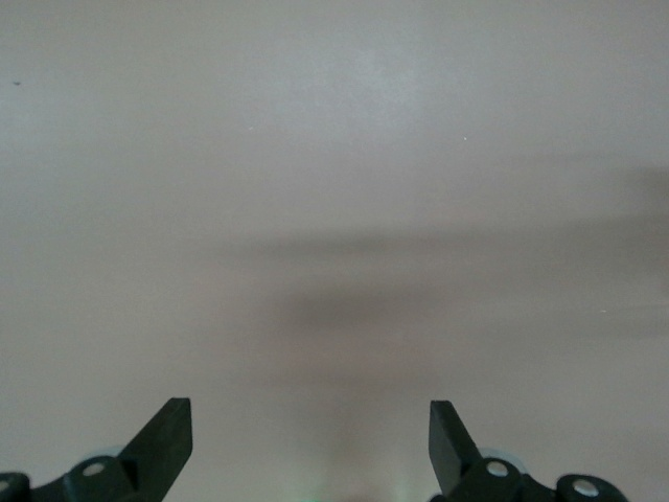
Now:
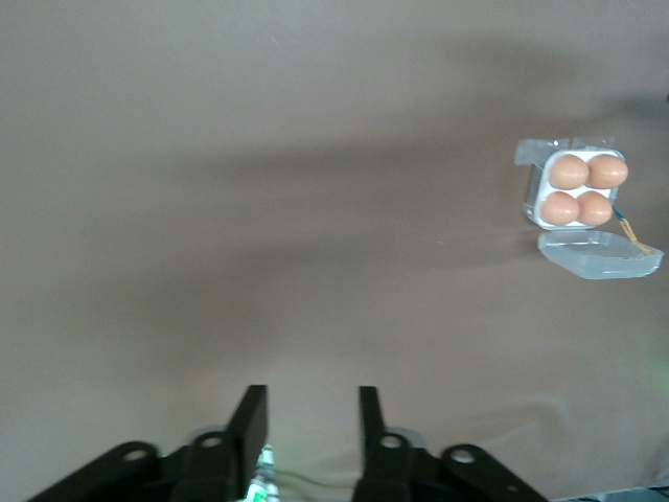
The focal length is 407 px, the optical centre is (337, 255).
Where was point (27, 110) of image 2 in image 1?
[269, 185]
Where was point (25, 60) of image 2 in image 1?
[276, 150]
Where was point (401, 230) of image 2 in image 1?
[563, 295]
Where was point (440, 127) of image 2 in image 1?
[605, 202]
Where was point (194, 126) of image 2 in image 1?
[390, 198]
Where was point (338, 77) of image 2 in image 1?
[514, 161]
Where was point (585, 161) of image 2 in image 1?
out of view
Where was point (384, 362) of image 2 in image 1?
[536, 427]
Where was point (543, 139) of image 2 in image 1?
out of view
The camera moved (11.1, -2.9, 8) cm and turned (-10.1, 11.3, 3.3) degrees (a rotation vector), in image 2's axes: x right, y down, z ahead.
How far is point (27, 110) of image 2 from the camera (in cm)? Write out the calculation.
Match in image 1: (269, 185)
Lens distortion: small
Without the rotation = (269, 185) rotated by (10.1, -11.3, -3.3) degrees = (170, 108)
Shift in x = 170 − 27 = 143 px
Pixels from centre = 170 − 337 = -167 px
Depth = (focal length × move right − pixels from centre × move ahead) ÷ shift = (407 × 11.1 − (-167) × 8) ÷ 143 = (4517.7 − (-1336)) ÷ 143 = 5853.7 ÷ 143 = 40.9 cm
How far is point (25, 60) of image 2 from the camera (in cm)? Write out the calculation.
Match in image 1: (276, 150)
Lens distortion: small
Without the rotation = (276, 150) rotated by (10.1, -11.3, -3.3) degrees = (174, 67)
Shift in x = 174 − 25 = 149 px
Pixels from centre = 174 − 337 = -163 px
Depth = (focal length × move right − pixels from centre × move ahead) ÷ shift = (407 × 11.1 − (-163) × 8) ÷ 149 = (4517.7 − (-1304)) ÷ 149 = 5821.7 ÷ 149 = 39.1 cm
